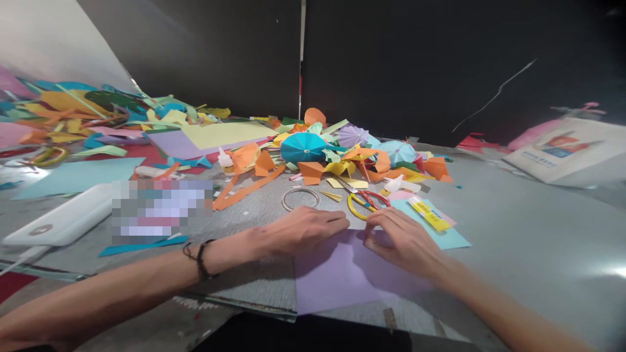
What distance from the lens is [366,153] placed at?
435 millimetres

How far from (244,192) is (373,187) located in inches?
13.35

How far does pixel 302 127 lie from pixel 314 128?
7.5 cm

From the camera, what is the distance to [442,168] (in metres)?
0.538

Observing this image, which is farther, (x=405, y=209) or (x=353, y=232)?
(x=405, y=209)

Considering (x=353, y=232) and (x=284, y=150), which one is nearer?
(x=353, y=232)

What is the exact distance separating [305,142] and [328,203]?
0.758 ft

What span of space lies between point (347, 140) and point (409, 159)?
9.10 inches

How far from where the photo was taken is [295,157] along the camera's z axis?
45.0cm

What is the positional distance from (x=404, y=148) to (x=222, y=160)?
1.838 feet

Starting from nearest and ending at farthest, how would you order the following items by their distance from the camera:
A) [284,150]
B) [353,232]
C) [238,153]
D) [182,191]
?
[353,232] < [182,191] < [238,153] < [284,150]

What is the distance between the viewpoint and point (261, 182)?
413 millimetres

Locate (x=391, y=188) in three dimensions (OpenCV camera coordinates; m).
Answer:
(0.173, 0.047, 0.384)

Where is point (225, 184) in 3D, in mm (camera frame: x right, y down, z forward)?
(-234, 36, 390)

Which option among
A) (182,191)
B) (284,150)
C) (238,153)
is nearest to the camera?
(182,191)

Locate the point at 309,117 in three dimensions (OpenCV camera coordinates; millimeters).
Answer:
(-47, -325, 679)

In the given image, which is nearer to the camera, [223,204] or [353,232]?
[353,232]

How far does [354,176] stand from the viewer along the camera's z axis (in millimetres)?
486

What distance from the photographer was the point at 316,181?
43.6 centimetres

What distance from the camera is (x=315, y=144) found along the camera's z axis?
457mm

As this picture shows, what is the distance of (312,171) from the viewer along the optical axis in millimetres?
439

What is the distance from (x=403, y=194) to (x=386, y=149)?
0.219m

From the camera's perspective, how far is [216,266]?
0.635ft
